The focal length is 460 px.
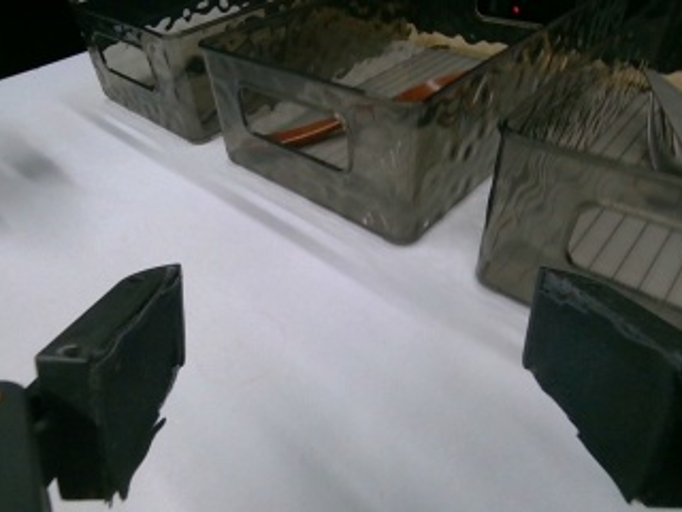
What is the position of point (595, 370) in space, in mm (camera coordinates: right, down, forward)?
(42, 19, 79)

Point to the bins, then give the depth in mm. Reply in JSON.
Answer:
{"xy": [369, 161], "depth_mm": 217}

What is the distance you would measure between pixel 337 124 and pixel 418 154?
12.7 centimetres

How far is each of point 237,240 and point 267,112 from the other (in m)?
0.127

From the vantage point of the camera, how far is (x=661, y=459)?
68 mm

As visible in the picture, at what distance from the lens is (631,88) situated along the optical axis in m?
0.331

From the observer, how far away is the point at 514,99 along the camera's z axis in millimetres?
252

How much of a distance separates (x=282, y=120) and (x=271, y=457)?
0.806ft

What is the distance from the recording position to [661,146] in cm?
28.8

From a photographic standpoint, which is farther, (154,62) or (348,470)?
(154,62)

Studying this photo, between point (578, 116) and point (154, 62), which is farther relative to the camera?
point (154, 62)

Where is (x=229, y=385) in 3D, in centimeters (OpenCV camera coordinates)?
(-4.5, 5.1, 18.2)

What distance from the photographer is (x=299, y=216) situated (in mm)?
259

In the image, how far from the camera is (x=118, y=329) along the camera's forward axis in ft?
0.218

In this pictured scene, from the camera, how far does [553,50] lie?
0.260 m

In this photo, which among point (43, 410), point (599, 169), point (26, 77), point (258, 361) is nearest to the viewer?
point (43, 410)

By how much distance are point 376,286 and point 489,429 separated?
0.258 ft

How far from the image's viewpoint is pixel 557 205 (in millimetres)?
169
